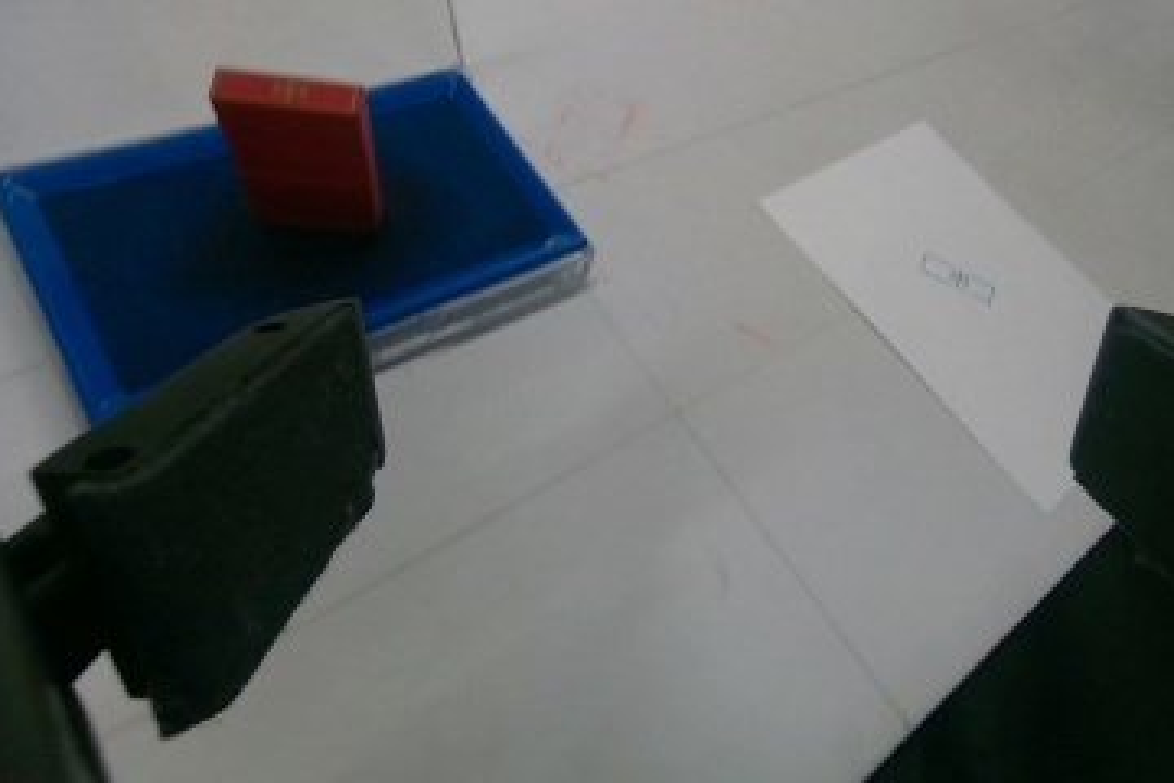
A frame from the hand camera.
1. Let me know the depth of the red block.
About 16.6 cm.
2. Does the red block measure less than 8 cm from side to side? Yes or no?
Yes.
